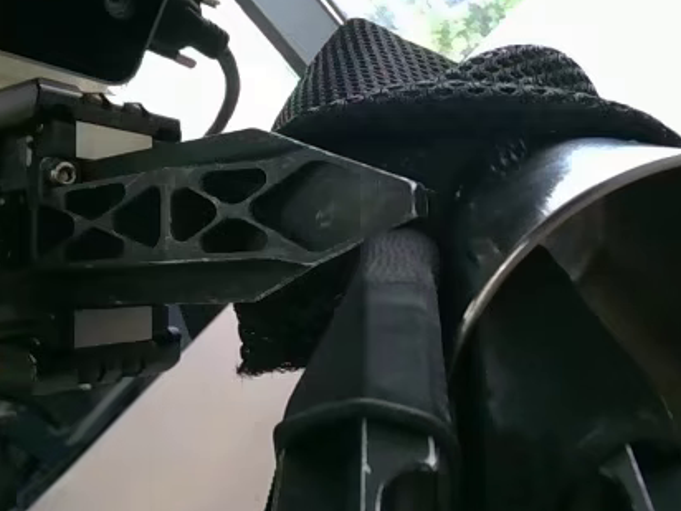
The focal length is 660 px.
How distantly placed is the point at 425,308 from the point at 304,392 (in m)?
0.014

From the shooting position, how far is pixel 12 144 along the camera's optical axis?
0.133m

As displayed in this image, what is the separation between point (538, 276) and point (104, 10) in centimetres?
12.3

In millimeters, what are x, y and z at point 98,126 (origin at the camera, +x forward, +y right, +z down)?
(133, -48, -26)

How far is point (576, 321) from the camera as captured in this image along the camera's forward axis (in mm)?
61

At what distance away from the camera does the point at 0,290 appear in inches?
4.74

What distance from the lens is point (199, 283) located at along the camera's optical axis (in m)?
0.108

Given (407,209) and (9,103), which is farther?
(9,103)

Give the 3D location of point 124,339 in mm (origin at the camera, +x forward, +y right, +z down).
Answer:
(133, -42, 16)

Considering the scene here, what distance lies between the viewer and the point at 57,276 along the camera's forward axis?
12.3 centimetres

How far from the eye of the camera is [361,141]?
4.13 inches

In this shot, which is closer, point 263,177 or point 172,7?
point 263,177

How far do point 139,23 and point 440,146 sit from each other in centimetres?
9.0

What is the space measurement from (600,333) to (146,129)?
0.357 ft

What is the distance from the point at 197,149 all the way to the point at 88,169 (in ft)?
0.105

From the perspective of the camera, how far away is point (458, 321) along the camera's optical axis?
2.60 inches

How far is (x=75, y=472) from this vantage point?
640 millimetres

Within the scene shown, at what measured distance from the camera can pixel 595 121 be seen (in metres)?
0.091

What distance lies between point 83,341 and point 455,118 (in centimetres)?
8.2

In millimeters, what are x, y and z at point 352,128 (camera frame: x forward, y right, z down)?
(104, 2, -20)
